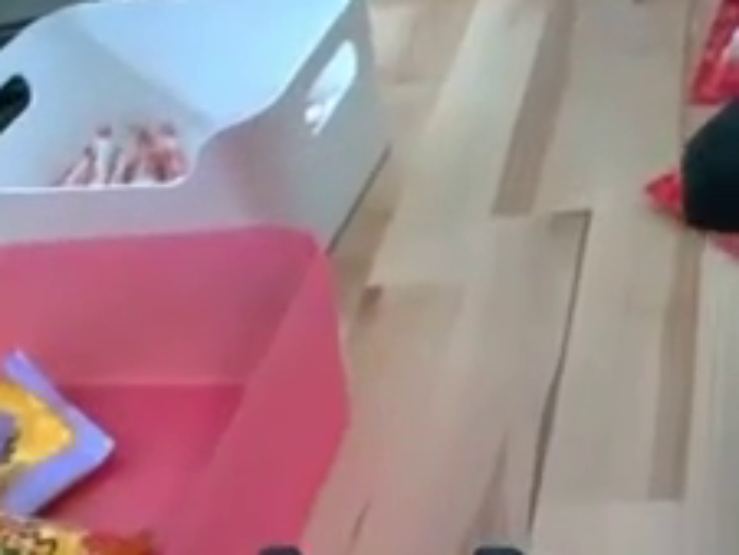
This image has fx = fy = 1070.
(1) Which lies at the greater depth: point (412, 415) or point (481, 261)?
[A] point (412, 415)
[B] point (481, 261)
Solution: B
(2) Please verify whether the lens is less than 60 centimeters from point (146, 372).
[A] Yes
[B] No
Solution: A
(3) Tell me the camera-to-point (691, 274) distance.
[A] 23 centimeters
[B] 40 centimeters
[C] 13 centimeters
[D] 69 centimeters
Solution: B
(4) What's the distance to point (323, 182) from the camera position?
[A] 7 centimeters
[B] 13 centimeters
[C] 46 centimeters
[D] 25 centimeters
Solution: C
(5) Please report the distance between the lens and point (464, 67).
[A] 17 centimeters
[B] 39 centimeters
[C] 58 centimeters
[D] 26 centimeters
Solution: C
